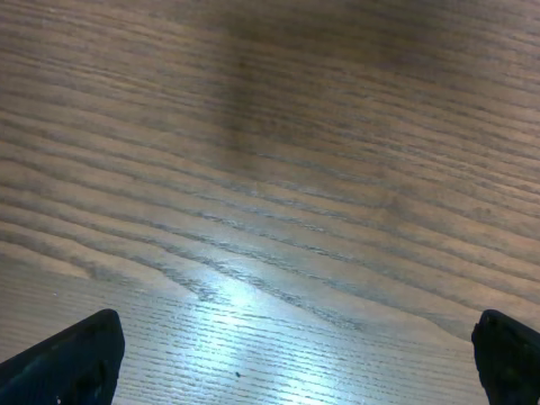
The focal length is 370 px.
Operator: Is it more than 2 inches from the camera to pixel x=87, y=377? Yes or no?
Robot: Yes.
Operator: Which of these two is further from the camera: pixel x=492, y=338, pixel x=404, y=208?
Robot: pixel x=404, y=208
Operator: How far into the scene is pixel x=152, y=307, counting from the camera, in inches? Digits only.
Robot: 8.2
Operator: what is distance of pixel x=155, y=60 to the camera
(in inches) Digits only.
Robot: 7.5
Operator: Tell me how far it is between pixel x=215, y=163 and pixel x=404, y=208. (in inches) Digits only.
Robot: 4.1
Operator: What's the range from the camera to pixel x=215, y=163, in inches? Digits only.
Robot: 7.7
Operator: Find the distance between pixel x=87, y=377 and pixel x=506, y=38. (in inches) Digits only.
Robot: 8.9
